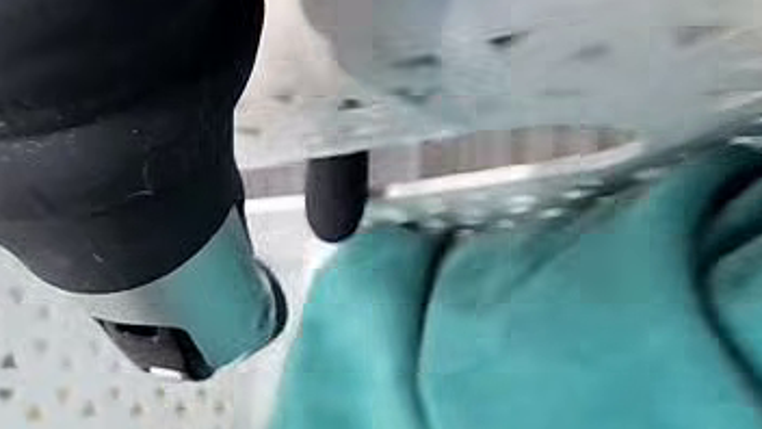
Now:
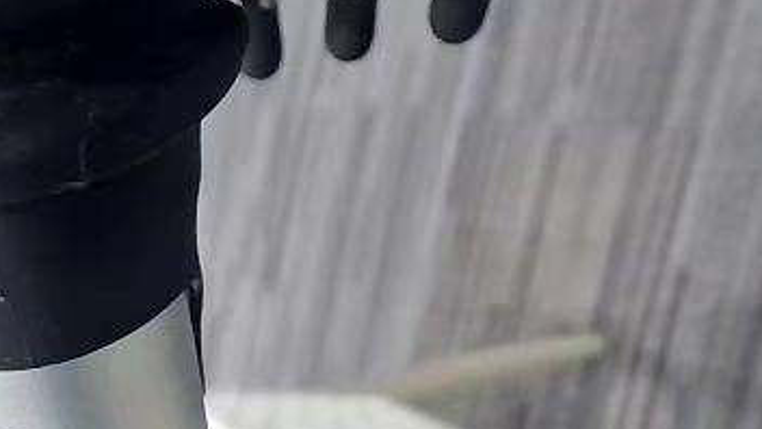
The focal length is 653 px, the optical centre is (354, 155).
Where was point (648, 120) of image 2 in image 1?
hidden
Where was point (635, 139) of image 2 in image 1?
hidden
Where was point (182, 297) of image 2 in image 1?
on the gripper
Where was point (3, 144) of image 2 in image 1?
on the gripper
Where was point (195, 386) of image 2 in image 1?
on the gripper
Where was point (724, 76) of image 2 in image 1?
out of view
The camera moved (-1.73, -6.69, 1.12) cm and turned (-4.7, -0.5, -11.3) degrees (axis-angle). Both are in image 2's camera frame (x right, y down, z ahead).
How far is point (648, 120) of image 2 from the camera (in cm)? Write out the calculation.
Same point in image 1: hidden, so can't triangulate
Depth by eye ~ 63.1 cm
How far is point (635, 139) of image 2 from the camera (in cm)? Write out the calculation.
Same point in image 1: hidden, so can't triangulate
Depth by eye ~ 64.0 cm
